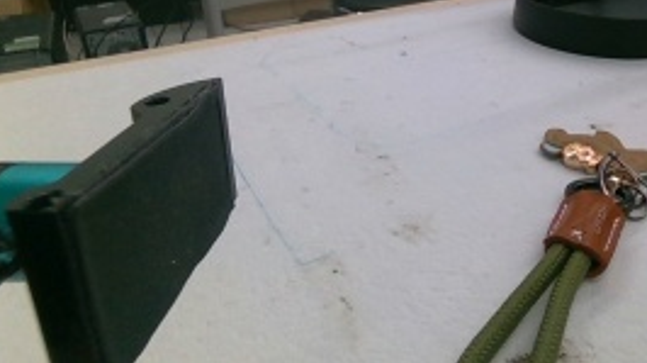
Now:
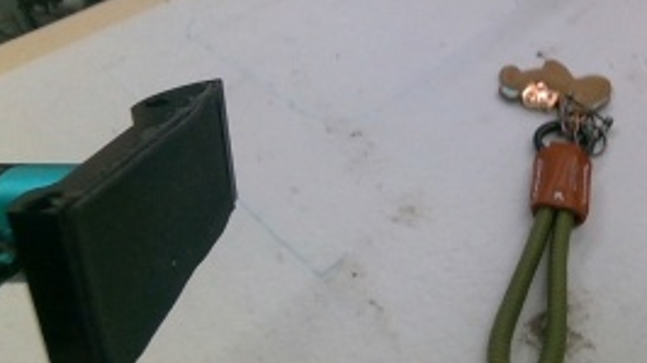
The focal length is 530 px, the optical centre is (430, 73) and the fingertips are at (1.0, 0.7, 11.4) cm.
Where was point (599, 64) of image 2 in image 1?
out of view
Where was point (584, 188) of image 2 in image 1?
[611, 237]
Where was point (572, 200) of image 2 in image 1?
[592, 242]
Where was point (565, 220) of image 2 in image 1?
[579, 260]
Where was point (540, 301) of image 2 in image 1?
[531, 341]
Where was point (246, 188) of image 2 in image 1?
[261, 181]
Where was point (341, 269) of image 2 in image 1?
[324, 263]
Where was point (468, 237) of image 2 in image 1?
[467, 264]
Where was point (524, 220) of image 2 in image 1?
[534, 260]
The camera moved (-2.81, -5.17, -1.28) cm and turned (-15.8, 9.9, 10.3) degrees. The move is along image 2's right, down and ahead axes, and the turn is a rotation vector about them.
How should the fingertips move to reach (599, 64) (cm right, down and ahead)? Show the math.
Match in image 1: out of view, so can't triangulate
Depth ≈ 29.2 cm
Right of the camera = (x − centre x) × depth / focal length = (599 − 430) × 29.2 / 530 = 9.3 cm
Down from the camera = (y − centre y) × depth / focal length = (64 − 73) × 29.2 / 530 = -0.5 cm
From the fingertips = (right, down, depth) − fingertips = (9.3, -0.5, 29.2) − (1.0, 0.7, 11.4) = (8.3, -1.2, 17.8) cm
Between the fingers? no
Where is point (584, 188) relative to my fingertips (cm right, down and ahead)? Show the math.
Match in image 1: (611, 237)
Lens distortion: small
Corrected for the turn = (611, 237) rotated by (15.8, -9.9, -10.3) degrees = (520, 59)
Parallax in y = 59 − 188 = -129 px
Pixels from centre = 59 − 73 = -14 px
Depth = (focal length × move down − pixels from centre × move ahead) / parallax = (530 × (-5.17) − (-14) × (-1.28)) / (-129) = (-2740.1 − 17.92) / (-129) = -2758.02 / (-129) = 21.4 cm
Right of the camera = (x − centre x) × depth / focal length = (584 − 430) × 21.4 / 530 = 6.2 cm
Down from the camera = (y − centre y) × depth / focal length = (188 − 73) × 21.4 / 530 = 4.6 cm
From the fingertips = (right, down, depth) − fingertips = (6.2, 4.6, 21.4) − (1.0, 0.7, 11.4) = (5.2, 3.9, 10.0) cm
Between the fingers? no
